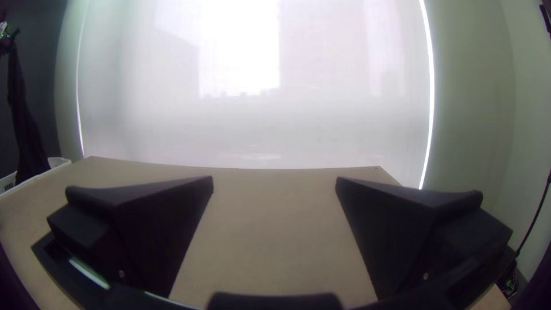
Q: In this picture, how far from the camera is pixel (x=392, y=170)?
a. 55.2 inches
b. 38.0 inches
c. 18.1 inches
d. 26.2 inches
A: d. 26.2 inches
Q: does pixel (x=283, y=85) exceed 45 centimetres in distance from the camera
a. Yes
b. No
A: a. Yes
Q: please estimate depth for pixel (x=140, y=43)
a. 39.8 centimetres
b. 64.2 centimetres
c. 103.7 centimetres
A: b. 64.2 centimetres
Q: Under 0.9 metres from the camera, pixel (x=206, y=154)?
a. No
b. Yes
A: b. Yes
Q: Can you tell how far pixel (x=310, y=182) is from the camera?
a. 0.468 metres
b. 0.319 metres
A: a. 0.468 metres
